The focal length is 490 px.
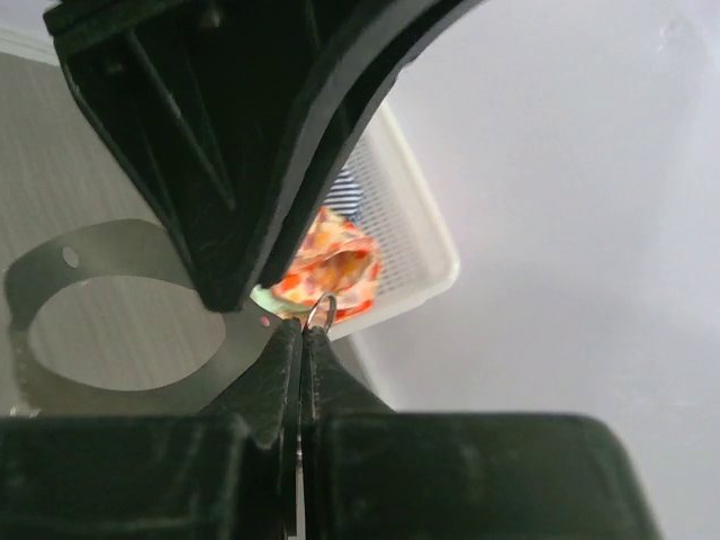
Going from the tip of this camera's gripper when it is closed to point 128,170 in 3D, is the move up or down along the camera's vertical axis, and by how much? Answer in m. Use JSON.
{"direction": "up", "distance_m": 0.046}

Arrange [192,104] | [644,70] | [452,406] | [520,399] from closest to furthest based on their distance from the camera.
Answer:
[192,104] → [644,70] → [520,399] → [452,406]

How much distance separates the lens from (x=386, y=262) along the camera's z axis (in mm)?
732

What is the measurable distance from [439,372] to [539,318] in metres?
0.174

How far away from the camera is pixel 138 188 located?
0.125 meters

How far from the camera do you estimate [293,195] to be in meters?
0.121

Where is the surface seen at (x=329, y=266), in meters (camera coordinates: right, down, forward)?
(-0.045, -0.005, 0.683)

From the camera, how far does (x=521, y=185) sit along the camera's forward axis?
70.2 centimetres

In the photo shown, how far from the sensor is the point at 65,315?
1.436ft

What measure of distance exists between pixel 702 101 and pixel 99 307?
71.4cm

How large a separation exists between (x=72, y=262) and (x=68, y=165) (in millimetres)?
123

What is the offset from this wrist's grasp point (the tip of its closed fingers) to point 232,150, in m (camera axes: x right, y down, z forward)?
(-0.013, -0.049, -0.031)

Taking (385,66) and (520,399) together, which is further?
(520,399)

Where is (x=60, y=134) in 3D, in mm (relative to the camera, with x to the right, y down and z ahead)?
(-342, -155, 523)

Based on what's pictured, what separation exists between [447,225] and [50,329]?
1.797 ft

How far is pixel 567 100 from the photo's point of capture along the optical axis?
0.667 metres

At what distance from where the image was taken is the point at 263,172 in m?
0.116

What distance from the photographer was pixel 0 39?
520 millimetres

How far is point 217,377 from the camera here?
0.553 metres

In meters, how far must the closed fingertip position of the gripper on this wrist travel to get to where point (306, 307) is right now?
0.514

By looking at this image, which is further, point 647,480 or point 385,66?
point 647,480

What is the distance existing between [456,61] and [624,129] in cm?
24.6

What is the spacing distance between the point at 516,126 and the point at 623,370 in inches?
13.96

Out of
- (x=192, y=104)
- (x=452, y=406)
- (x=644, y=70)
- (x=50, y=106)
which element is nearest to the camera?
(x=192, y=104)

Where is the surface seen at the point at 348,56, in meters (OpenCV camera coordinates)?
(-0.002, -0.040, 0.091)

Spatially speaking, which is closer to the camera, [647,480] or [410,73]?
[647,480]

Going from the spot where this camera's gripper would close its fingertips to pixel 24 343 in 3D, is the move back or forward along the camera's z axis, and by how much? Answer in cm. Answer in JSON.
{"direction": "forward", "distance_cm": 24.7}
